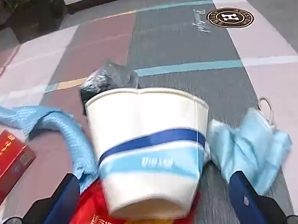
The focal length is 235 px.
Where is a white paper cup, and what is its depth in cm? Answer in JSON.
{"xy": [149, 149], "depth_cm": 14.3}
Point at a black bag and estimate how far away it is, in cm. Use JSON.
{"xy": [108, 78], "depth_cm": 23.4}
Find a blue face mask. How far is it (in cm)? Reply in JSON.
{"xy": [251, 145], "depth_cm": 15.2}
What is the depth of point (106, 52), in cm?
35.8
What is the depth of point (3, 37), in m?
1.906
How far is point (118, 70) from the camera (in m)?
0.243
